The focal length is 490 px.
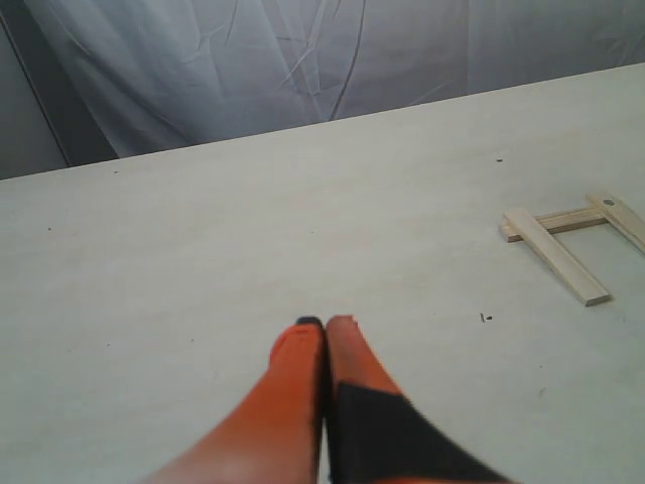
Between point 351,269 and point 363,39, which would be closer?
point 351,269

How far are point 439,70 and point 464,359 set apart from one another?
1.935ft

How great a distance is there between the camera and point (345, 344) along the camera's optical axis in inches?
3.93

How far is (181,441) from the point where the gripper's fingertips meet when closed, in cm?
22.7

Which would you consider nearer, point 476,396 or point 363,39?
point 476,396

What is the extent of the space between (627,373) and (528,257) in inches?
4.64

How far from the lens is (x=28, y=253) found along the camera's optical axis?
0.498 m

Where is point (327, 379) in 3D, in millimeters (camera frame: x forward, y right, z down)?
(101, 1, 32)

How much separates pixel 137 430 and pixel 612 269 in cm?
35.4

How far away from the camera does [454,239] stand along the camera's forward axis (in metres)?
0.431

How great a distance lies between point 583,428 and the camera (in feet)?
0.914

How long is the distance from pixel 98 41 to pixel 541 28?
69.1 centimetres

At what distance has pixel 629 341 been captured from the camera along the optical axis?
1.058ft

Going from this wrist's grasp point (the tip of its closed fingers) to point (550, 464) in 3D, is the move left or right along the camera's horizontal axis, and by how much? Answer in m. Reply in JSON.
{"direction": "right", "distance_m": 0.120}

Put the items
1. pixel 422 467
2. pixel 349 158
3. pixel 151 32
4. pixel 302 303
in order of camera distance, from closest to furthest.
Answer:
pixel 422 467 < pixel 302 303 < pixel 349 158 < pixel 151 32

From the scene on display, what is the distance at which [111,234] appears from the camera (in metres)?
0.509

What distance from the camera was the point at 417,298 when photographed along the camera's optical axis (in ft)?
1.236

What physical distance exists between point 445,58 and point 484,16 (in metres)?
0.080

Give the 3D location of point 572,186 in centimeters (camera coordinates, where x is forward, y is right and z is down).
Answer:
(47.9, 24.2, -3.2)

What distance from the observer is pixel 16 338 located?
398mm

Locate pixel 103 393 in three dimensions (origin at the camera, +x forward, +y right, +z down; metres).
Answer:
(0.341, -0.148, 0.118)

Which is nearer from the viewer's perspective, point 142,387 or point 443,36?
point 142,387

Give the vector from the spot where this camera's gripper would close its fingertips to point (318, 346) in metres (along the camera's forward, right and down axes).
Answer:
(-0.021, -0.002, -0.007)

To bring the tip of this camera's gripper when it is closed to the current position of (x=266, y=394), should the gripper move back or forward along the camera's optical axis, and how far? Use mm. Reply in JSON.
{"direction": "back", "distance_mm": 38}

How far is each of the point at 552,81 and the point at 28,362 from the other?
0.702 metres

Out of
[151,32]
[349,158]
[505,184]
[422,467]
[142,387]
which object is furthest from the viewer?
[151,32]

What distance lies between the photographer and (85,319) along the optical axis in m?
0.406
